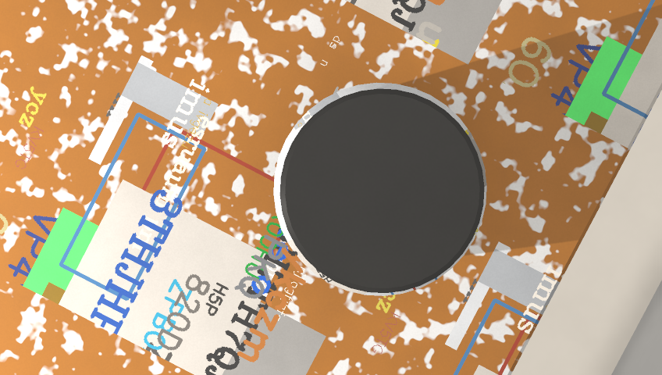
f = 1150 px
Quick one: depth of the jar at 379,189? Round it.
Answer: 17in
Which is the more distant of the spot at pixel 471,148 and the spot at pixel 185,18?
Answer: The spot at pixel 185,18
In this image, is the spot at pixel 310,285 over 40in away from the camera?
Answer: Nope
Which is closer to the camera if you compare the spot at pixel 362,176 and the spot at pixel 173,272?
Answer: The spot at pixel 362,176
